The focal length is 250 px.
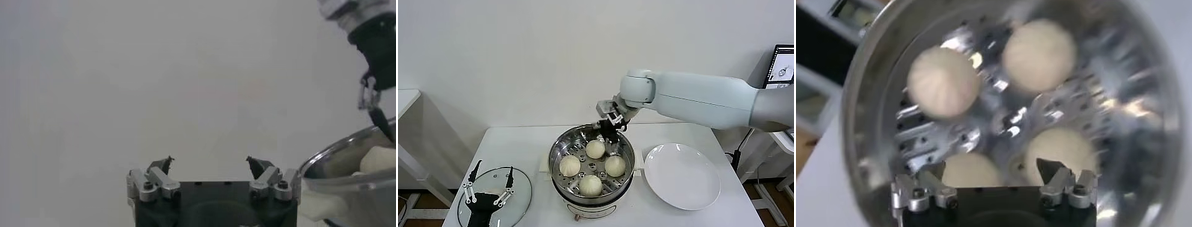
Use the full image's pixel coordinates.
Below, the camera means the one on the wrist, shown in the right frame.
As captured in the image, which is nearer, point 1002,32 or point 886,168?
point 886,168

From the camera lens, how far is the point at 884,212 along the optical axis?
0.23 m

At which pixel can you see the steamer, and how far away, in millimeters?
[867, 68], 217 millimeters

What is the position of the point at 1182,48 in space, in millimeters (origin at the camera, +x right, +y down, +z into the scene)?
(366, -126, 488)

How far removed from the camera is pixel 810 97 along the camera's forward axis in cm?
96.7

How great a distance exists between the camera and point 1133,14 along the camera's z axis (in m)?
0.23

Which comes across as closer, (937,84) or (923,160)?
(937,84)

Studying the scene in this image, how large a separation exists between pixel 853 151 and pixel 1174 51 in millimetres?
567

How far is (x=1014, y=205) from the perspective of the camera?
0.14m

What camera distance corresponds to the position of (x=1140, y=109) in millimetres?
261

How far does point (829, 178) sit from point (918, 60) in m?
0.29

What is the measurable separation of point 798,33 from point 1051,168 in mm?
824

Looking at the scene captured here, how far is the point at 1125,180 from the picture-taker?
0.26m

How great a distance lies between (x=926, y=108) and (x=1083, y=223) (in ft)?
0.56

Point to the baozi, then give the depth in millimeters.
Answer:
[943,81], 232 millimeters

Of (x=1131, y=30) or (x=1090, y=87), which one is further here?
(x=1090, y=87)

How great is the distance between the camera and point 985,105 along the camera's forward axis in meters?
0.28

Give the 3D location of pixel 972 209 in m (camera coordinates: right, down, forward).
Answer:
(-0.012, 0.055, 0.140)

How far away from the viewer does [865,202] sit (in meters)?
0.19
